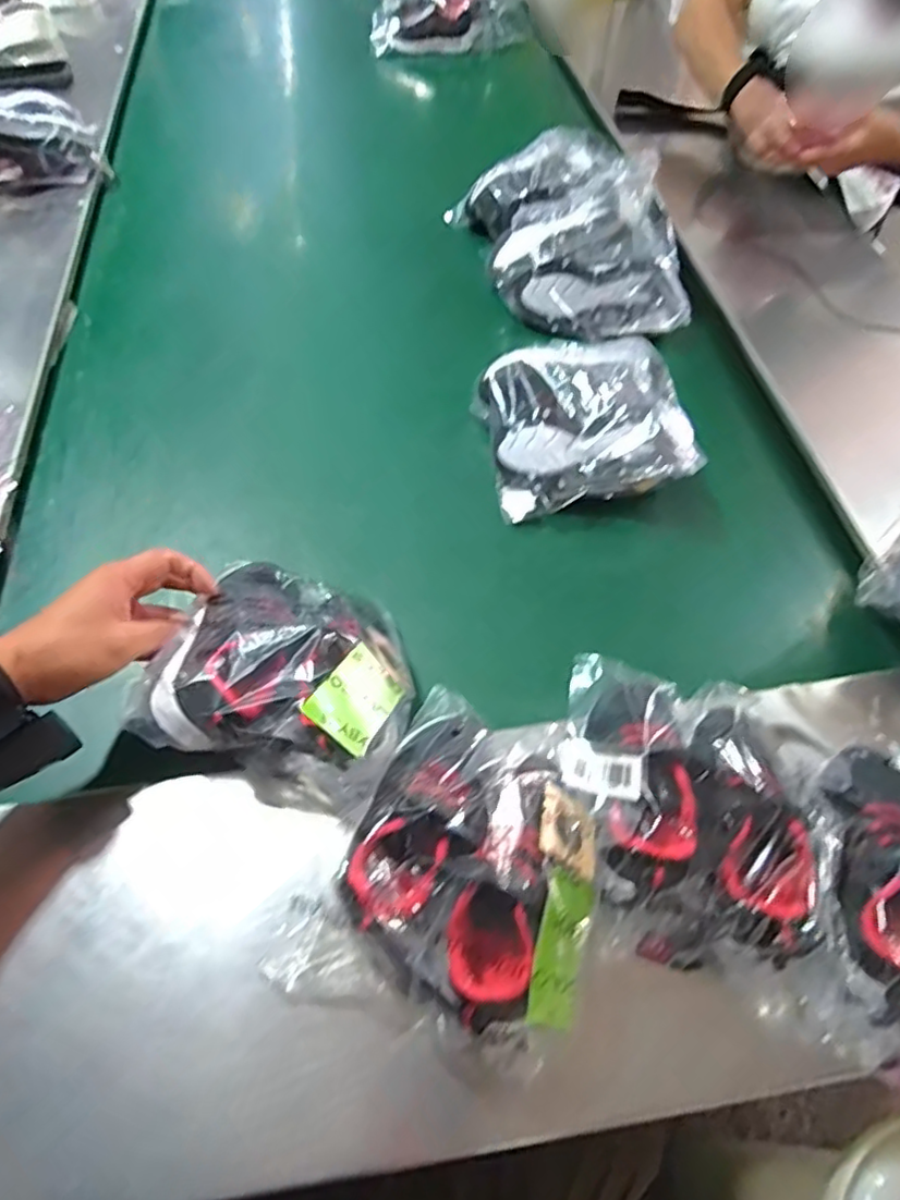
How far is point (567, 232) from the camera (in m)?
0.774
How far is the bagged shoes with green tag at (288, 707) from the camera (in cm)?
49.3
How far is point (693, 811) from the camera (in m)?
0.400
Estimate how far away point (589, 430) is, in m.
0.618
